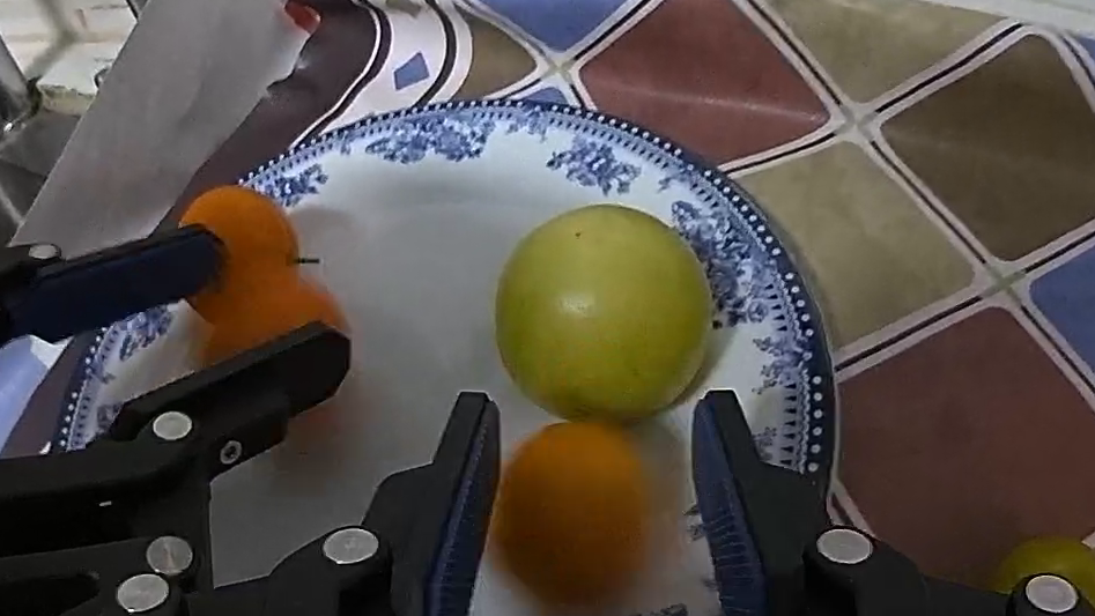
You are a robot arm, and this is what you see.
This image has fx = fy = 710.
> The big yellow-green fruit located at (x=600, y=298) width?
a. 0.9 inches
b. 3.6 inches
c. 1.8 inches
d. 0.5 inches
c
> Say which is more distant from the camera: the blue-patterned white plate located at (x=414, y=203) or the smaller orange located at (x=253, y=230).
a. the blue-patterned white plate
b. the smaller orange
a
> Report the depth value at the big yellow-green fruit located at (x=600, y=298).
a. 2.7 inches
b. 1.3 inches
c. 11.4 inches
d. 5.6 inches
d
